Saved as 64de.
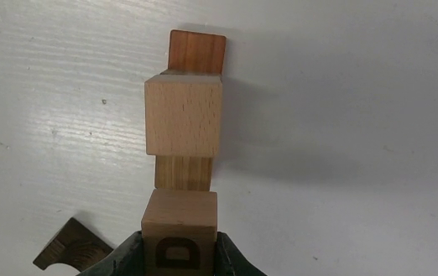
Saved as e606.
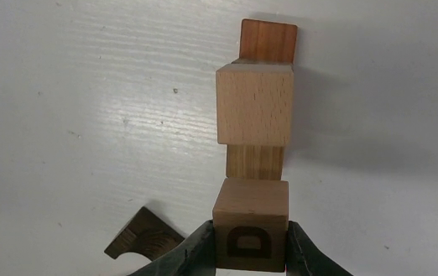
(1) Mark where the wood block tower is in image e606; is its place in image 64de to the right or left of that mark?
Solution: left
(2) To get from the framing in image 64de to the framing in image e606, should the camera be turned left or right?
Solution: left
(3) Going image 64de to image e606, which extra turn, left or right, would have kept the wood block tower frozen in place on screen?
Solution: right
